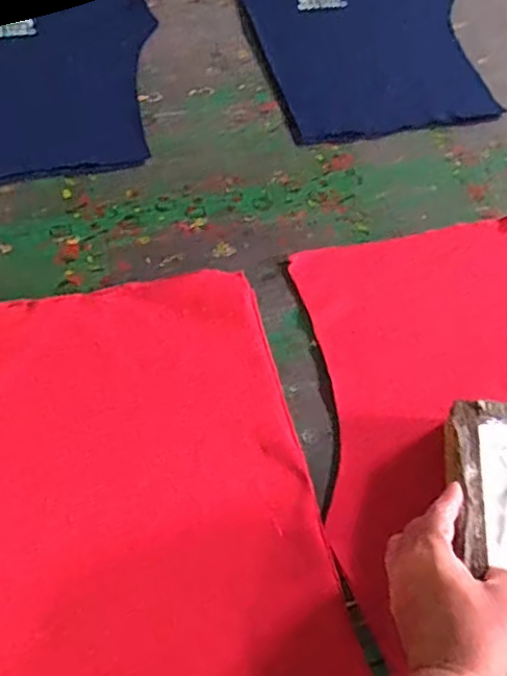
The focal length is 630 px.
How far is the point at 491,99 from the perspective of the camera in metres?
0.922

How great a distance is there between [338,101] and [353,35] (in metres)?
0.181

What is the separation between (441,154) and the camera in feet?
2.768

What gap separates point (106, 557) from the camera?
0.559 m

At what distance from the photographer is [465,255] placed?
0.752m

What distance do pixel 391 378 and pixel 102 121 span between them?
0.524 meters

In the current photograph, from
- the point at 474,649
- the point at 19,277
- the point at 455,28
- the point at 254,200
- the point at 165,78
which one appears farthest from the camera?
the point at 455,28

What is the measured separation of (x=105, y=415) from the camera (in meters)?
0.623

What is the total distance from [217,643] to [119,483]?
0.165 meters

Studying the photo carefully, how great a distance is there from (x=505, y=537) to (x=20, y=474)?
440 mm

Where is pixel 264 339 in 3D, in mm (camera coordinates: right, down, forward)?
(12, 1, 670)

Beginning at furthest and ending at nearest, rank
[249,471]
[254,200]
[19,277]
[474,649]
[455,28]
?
[455,28] → [254,200] → [19,277] → [249,471] → [474,649]

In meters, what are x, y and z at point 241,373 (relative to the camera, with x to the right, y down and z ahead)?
(-0.013, 0.036, 0.646)

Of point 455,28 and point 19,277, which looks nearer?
point 19,277

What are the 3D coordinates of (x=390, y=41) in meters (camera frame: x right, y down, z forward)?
(0.218, -0.470, 1.005)

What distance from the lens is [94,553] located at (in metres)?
0.560

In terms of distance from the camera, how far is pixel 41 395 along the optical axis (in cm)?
63.0

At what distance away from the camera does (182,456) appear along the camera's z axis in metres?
0.599

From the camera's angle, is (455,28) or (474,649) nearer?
(474,649)

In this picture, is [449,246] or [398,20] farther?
[398,20]

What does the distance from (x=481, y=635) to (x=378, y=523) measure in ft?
0.461

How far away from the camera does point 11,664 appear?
1.655ft

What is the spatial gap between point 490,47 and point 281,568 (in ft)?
2.862
